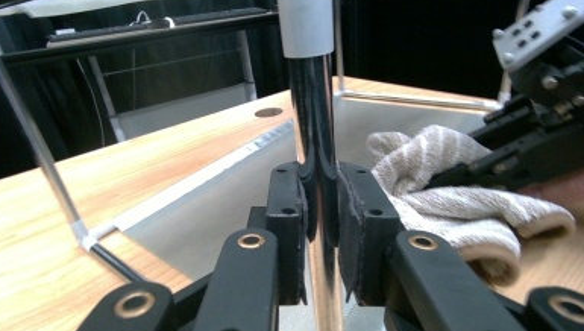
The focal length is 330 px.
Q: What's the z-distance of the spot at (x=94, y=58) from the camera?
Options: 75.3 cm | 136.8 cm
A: 136.8 cm
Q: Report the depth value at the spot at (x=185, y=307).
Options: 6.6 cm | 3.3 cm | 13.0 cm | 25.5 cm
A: 6.6 cm
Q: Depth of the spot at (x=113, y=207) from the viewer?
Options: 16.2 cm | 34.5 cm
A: 34.5 cm
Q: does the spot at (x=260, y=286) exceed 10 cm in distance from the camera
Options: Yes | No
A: No
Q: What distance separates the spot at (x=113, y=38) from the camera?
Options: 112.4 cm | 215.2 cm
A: 112.4 cm
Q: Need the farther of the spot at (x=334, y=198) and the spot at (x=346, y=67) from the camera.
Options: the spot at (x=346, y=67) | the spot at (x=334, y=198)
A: the spot at (x=346, y=67)
